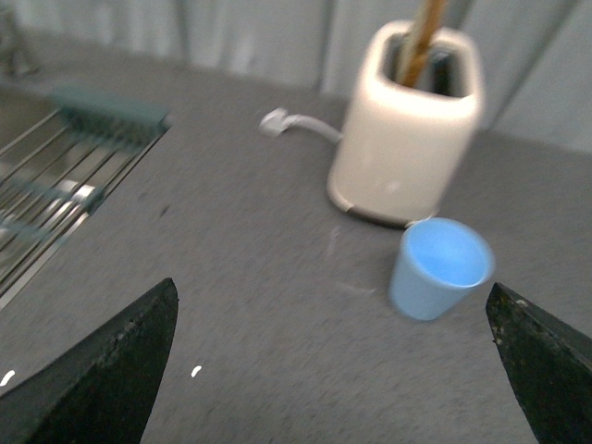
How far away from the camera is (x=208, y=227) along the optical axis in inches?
17.26

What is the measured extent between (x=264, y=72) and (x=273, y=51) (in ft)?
0.147

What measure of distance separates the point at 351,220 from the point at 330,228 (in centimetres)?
3.1

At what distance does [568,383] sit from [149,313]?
90mm

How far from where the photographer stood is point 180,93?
0.648 metres

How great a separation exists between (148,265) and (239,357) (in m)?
0.144

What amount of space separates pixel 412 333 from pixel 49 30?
34.86 inches

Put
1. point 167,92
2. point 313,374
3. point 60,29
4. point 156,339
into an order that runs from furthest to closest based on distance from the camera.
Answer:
point 60,29 → point 167,92 → point 313,374 → point 156,339

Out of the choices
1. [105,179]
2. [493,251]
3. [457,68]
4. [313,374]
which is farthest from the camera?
[105,179]

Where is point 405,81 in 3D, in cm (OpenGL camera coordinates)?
(10.6, 14.1, -35.6)

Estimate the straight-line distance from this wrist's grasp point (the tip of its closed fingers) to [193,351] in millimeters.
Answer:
272

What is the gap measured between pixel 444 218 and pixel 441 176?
0.109 metres

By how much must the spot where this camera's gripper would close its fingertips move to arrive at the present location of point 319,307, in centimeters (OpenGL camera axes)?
(1.6, -6.0, -27.6)

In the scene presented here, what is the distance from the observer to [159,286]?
95 mm

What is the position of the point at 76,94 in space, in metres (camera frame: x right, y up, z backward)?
(-0.351, 0.212, -0.585)

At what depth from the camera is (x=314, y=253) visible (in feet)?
1.386

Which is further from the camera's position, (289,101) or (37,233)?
(289,101)

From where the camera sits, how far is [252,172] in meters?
0.512

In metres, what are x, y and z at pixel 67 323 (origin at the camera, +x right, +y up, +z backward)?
(-0.214, -0.090, -0.345)

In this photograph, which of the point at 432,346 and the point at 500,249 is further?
the point at 500,249

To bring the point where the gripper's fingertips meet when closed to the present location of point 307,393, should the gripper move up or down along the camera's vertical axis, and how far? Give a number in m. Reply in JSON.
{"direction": "down", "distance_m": 0.123}

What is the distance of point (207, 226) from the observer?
439 mm

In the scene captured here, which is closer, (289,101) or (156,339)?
(156,339)

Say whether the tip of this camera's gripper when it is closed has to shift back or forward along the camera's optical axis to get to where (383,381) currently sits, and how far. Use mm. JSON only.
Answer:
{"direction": "forward", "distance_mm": 231}

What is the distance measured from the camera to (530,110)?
58.4 centimetres

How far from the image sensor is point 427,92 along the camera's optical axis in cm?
36.5

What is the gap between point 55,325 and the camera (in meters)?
0.343
